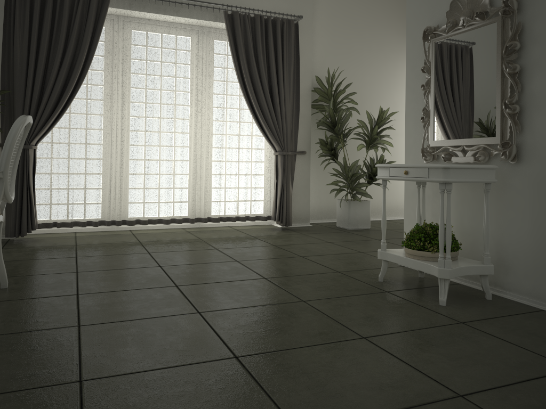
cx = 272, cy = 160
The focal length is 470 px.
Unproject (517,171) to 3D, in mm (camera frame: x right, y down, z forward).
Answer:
(1468, 70, 2827)

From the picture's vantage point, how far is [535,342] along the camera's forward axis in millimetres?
2130

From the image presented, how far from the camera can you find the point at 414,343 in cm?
209

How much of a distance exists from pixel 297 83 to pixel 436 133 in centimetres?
276

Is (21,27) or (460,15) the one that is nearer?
(460,15)

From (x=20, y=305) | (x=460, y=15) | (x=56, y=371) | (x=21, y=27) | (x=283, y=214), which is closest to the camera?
(x=56, y=371)

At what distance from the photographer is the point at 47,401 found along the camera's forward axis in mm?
1536

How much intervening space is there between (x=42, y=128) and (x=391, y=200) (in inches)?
188

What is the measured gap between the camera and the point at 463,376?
1.77 metres

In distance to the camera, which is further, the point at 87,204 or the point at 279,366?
the point at 87,204

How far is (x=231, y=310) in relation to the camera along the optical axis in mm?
2533

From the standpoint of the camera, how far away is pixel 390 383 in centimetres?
170

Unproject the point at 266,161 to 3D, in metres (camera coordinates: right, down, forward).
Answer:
(-0.08, 0.01, 5.81)

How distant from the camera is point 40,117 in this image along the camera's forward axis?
4.65 m

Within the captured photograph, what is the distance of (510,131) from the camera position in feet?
9.43

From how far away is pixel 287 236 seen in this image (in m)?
5.18

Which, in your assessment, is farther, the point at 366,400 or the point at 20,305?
the point at 20,305

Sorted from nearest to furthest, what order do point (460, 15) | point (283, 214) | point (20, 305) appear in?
point (20, 305) < point (460, 15) < point (283, 214)

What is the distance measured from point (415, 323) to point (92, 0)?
438 centimetres

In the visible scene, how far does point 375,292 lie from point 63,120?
369 cm

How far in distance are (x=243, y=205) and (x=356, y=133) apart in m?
1.87

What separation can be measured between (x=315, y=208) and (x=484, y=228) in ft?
12.4

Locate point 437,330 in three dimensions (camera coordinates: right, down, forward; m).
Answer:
(0.79, 0.82, 2.26)
